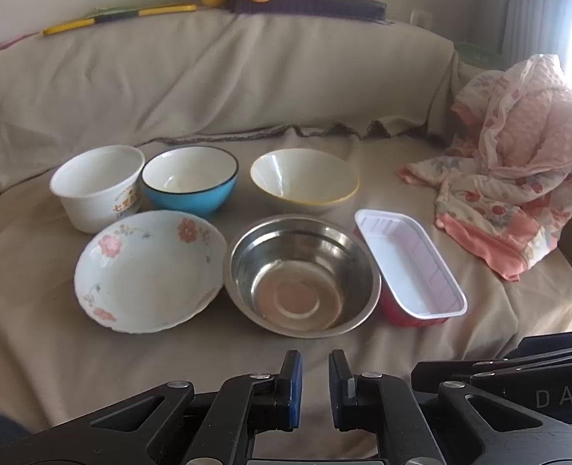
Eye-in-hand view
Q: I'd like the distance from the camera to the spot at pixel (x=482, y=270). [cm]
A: The camera is 49.8cm from the spot at pixel (x=482, y=270).
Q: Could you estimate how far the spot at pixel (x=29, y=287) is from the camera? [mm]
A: 410mm or so.
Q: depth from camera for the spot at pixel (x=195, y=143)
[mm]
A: The depth is 736mm.
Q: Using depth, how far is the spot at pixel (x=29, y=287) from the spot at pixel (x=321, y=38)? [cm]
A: I'd say 73.1cm.
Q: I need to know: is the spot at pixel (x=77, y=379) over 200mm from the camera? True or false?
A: True
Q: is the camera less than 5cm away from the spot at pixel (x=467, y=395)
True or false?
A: False
